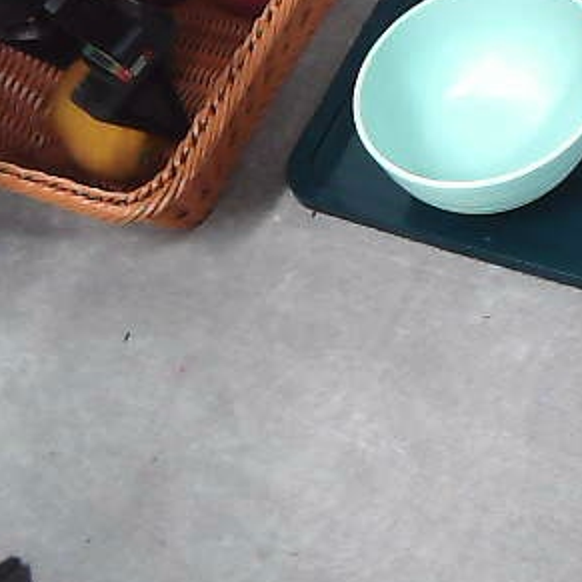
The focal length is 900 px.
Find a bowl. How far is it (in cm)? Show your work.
Position in the image: (481, 91)
Endpoints: (397, 182), (579, 0)
Span in pixels = sqrt((579 - 397)^2 + (182 - 0)^2) = 257 px
Actual span ≈ 12.4 cm
Distance = focal length * actual span / span in pixels = 900 * 12.4 / 257 = 43.4 cm
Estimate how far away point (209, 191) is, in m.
0.50
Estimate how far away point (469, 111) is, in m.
0.47
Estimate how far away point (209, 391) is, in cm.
46.3
